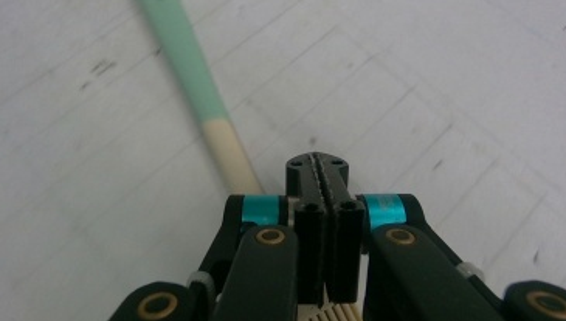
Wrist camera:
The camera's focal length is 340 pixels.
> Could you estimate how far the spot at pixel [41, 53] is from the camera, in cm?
about 12.7 centimeters
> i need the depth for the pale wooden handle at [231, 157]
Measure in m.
about 0.116 meters
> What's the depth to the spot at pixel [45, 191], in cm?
about 11.0 centimeters
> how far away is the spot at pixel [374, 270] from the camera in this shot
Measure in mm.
about 69 millimeters
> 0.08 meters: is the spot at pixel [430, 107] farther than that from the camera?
yes
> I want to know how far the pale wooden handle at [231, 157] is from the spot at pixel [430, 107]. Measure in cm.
about 7.6 centimeters
